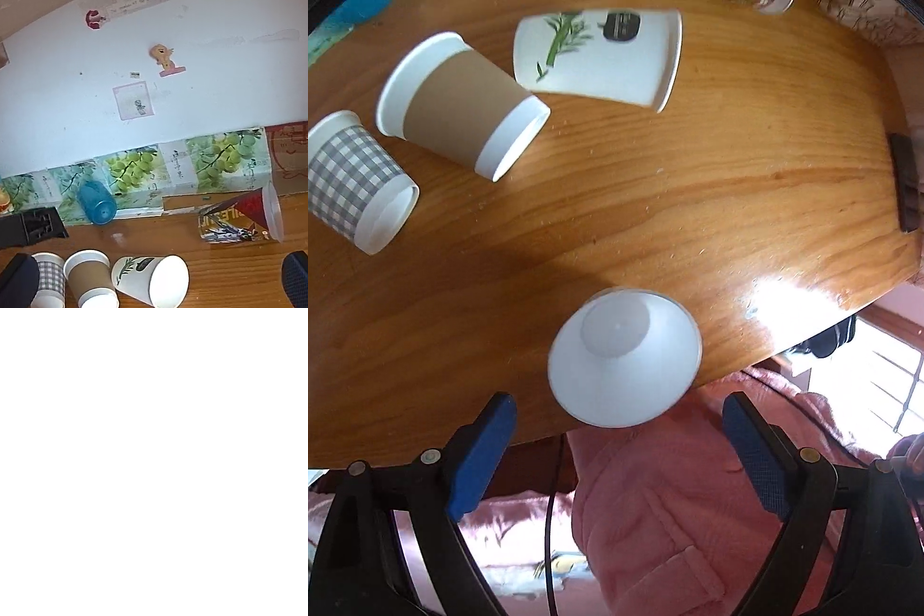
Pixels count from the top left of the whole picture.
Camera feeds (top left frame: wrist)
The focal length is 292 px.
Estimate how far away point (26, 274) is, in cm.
9.4
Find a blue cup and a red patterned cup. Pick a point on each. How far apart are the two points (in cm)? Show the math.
Blue cup: at (97, 203), depth ~ 56.0 cm
Red patterned cup: at (244, 219), depth ~ 37.1 cm
Gap in the image plane ~ 23.6 cm
Depth gap = 56.0 - 37.1 = 18.9 cm
Straight-line distance = sqrt(gap in the image plane**2 + depth gap**2) = sqrt(23.6**2 + 18.9**2) = 30.2 cm
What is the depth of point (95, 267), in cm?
38.0
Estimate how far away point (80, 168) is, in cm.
67.5
